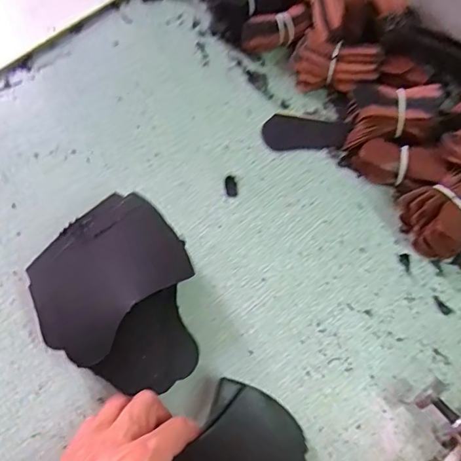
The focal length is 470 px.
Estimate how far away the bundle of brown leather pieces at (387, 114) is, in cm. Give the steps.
Endpoints: (348, 117), (440, 117)
Real size: about 8.3 cm
Apparent size = 440 - 348 = 92 px
Depth = focal length * real size / apparent size = 470 * 8.3 / 92 = 42.4 cm
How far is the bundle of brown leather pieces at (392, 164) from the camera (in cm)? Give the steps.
Endpoints: (352, 157), (447, 171)
Real size: about 8.6 cm
Apparent size = sqrt((447 - 352)^2 + (171 - 157)^2) = 96 px
Depth = focal length * real size / apparent size = 470 * 8.6 / 96 = 42.1 cm
